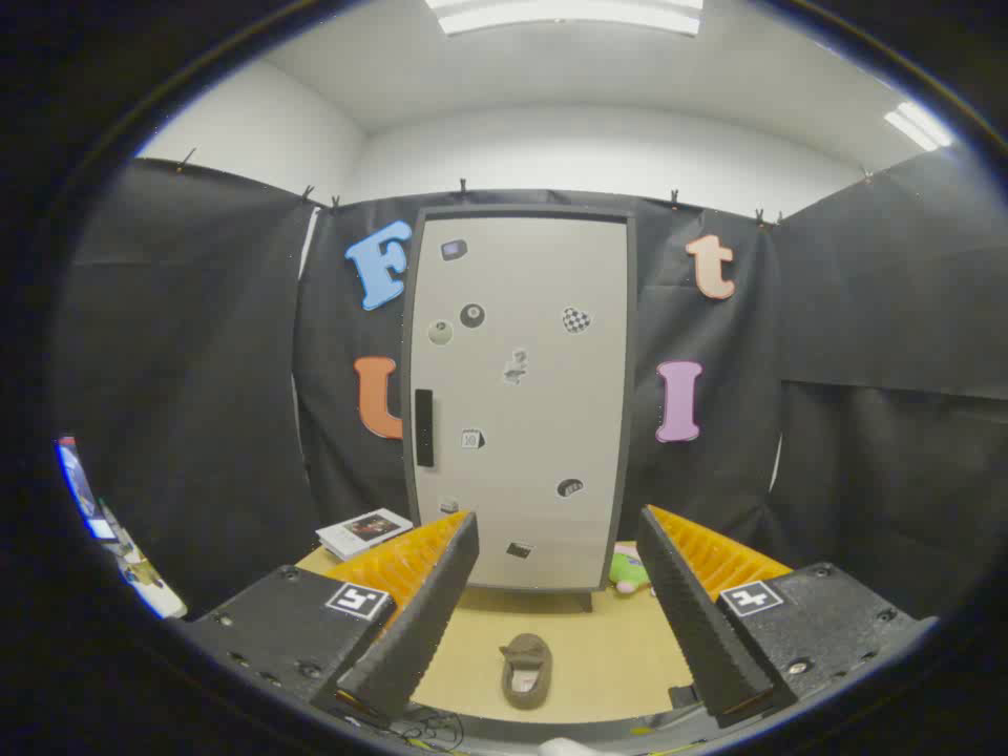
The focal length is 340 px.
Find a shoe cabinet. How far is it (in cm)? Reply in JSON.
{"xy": [522, 400], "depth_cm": 53.9}
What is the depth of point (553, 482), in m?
0.54
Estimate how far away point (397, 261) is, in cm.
105.4
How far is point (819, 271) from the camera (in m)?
0.73
